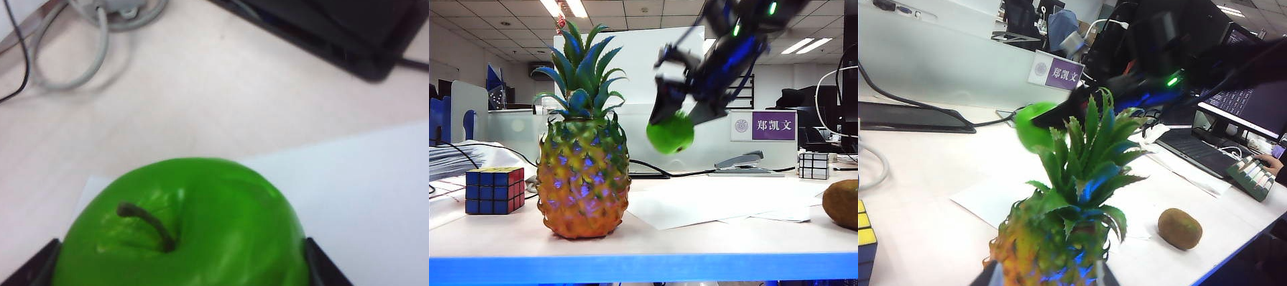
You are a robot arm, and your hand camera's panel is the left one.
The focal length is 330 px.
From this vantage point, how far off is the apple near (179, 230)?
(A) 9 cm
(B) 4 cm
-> (A) 9 cm
